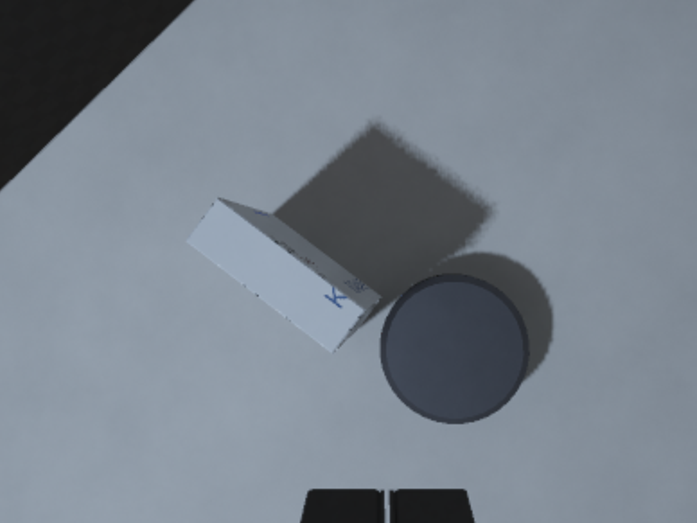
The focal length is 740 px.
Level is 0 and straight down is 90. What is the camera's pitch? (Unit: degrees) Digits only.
84
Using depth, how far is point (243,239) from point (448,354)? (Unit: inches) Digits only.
5.6
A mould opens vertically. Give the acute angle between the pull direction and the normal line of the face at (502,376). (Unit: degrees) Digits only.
0
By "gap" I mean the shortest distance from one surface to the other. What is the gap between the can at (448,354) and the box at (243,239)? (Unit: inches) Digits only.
0.3
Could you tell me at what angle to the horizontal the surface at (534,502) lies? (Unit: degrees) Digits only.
0
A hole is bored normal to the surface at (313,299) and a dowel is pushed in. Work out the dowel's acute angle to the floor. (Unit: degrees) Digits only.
90
